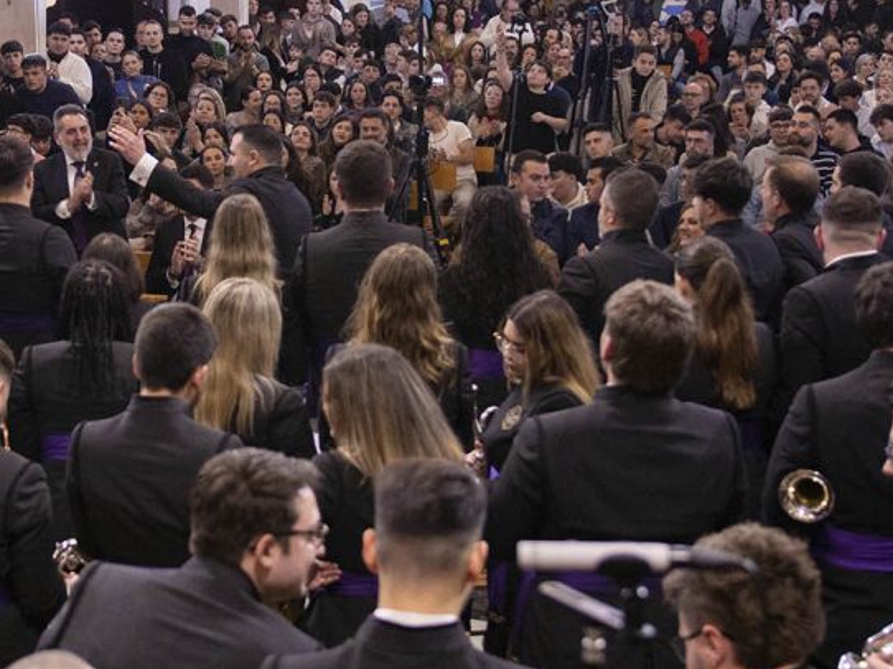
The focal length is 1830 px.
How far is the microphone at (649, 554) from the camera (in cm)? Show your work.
Edge pixels: (517, 559), (751, 560)
Physical size across the view ≈ 30.1 cm
Apparent size = √((751 - 517)² + (560 - 559)²) = 234 px
Depth = focal length · physical size / apparent size = 1830 · 30.1 / 234 = 235.4 cm
